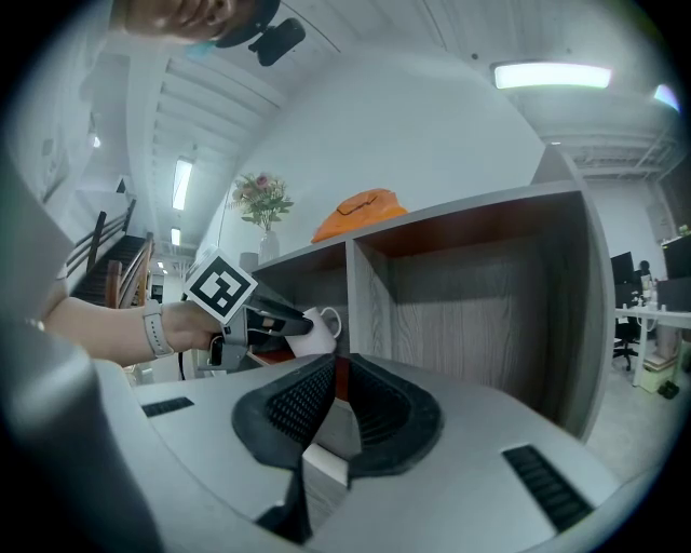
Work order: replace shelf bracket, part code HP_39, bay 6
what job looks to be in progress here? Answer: Moving a mug at a shelf unit
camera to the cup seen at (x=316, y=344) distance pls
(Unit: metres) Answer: 0.281 meters
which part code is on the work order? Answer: HP_39
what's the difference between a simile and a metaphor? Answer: A simile compares things using words like "like" or "as", while a metaphor says one thing is another.
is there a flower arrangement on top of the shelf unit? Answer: Yes, in a vase
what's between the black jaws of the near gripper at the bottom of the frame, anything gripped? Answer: Doesn't look like it's gripping anything
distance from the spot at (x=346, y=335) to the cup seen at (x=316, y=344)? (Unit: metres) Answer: 0.088 meters
